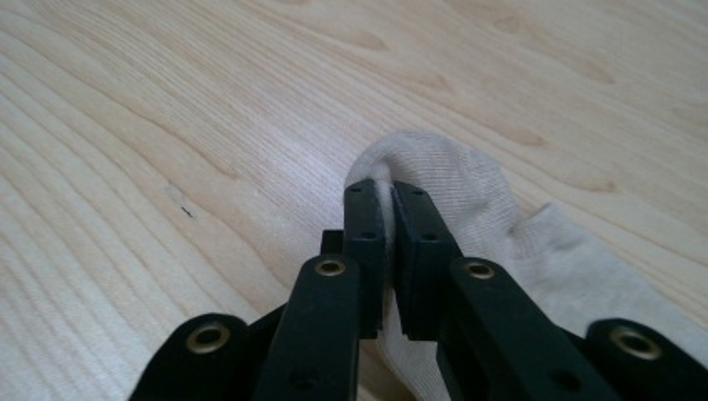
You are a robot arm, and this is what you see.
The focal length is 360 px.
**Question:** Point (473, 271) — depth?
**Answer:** 72 mm

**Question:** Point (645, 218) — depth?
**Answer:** 142 mm

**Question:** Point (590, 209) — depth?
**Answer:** 142 mm

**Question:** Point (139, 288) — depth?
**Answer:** 118 mm

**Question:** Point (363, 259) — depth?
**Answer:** 78 mm

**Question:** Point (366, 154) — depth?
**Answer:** 125 mm

